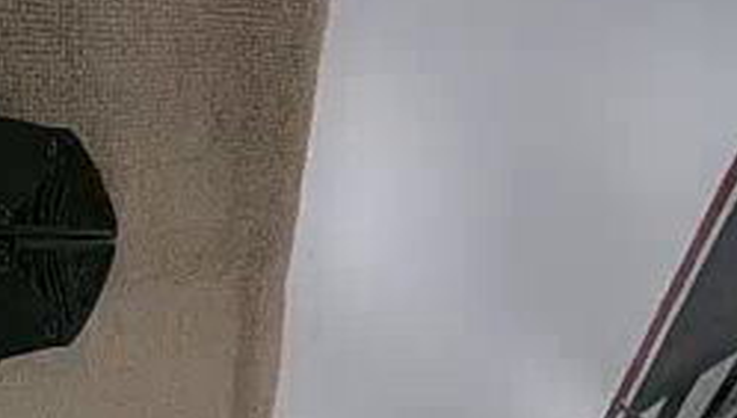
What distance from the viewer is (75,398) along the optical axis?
23.5cm

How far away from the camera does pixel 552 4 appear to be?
28.9 centimetres

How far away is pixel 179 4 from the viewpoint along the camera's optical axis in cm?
18.8

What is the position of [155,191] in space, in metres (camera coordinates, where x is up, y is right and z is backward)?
(0.006, -0.072, -0.213)

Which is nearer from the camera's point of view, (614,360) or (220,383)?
(220,383)

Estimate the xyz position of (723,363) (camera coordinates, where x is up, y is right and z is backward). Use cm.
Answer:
(-102.7, 234.9, -433.2)

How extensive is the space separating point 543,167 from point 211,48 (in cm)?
20.8

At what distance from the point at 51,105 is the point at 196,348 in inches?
4.76

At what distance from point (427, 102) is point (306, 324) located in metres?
0.114

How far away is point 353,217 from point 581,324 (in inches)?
11.07

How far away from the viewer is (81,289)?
0.586ft

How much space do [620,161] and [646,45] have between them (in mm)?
75

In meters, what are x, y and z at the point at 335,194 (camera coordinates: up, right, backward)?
(0.006, -0.014, -0.266)

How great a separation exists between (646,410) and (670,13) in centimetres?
402.1

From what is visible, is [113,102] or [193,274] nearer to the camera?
[113,102]

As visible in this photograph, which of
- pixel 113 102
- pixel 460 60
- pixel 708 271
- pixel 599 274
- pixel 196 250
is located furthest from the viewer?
pixel 708 271

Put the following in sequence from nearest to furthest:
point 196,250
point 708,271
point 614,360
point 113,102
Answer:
1. point 113,102
2. point 196,250
3. point 614,360
4. point 708,271

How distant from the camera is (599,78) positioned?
1.116 feet

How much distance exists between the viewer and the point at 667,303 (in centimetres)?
312.7

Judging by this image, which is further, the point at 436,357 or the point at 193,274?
the point at 436,357

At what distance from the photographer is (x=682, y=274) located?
3052 millimetres

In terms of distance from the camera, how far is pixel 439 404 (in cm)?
41.8

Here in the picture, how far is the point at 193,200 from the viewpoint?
0.224 metres
